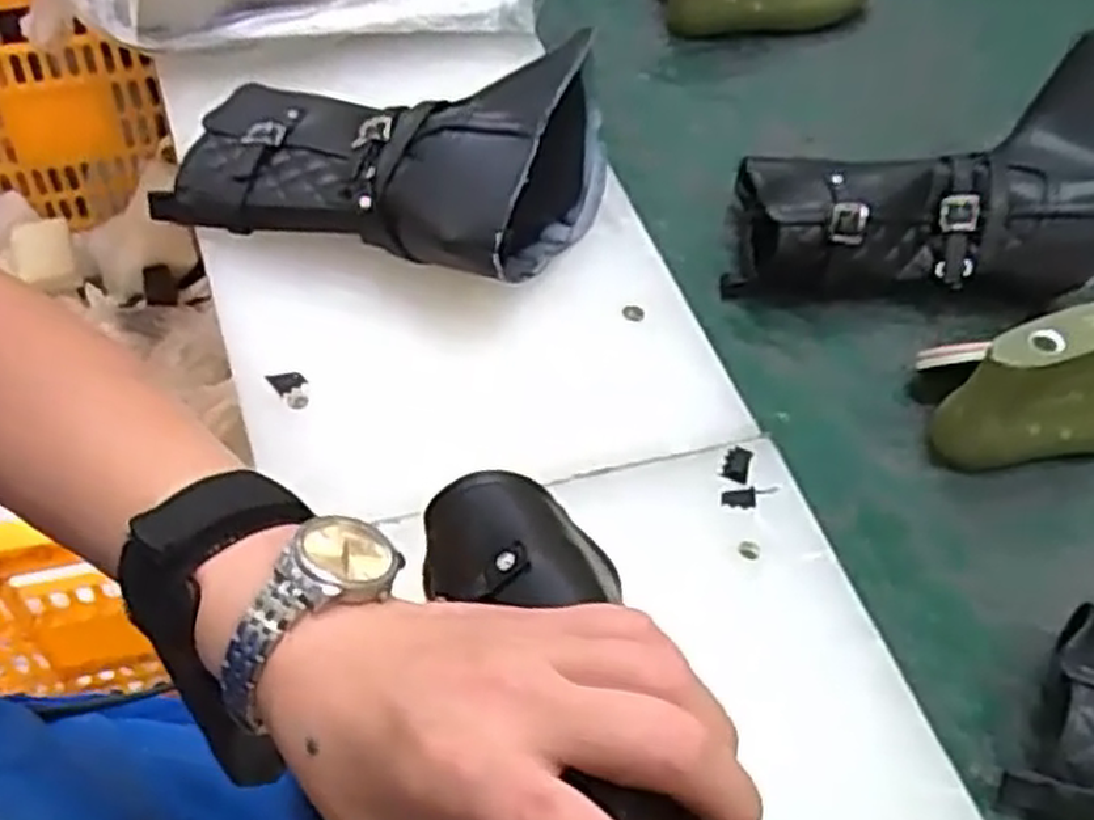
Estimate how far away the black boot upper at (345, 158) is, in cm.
54.8
